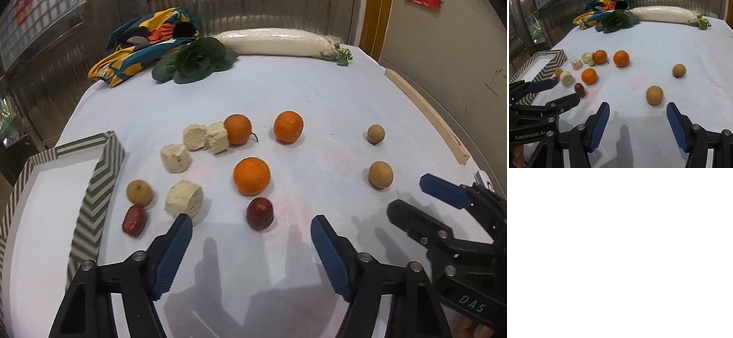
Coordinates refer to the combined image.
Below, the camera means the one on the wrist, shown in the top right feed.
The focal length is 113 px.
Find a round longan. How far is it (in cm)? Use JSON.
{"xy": [654, 95], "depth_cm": 15.1}
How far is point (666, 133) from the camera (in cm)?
13.0
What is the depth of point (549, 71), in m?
0.246
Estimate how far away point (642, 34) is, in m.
0.347
